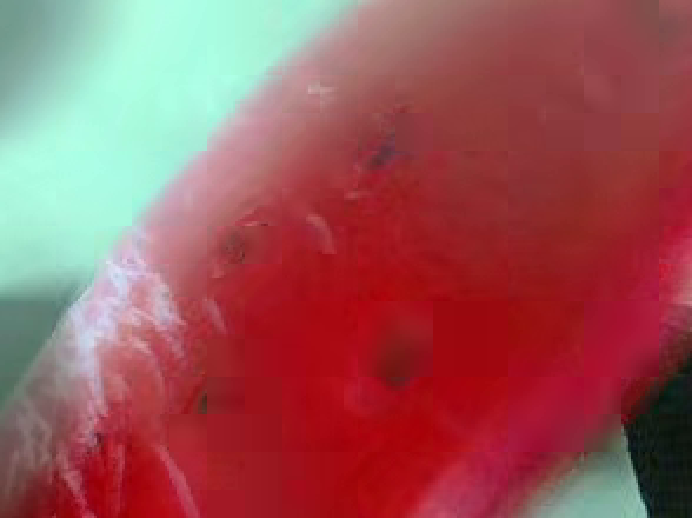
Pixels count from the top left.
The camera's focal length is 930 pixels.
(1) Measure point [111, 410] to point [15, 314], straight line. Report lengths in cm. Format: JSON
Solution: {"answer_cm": 3.6}
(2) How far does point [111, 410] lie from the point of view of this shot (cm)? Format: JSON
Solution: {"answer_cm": 7.6}
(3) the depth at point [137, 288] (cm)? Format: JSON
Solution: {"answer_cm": 8.8}
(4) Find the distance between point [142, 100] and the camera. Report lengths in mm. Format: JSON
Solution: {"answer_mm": 113}
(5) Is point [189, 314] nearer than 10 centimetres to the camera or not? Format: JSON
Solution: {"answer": true}
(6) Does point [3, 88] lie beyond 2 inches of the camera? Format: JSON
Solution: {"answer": true}
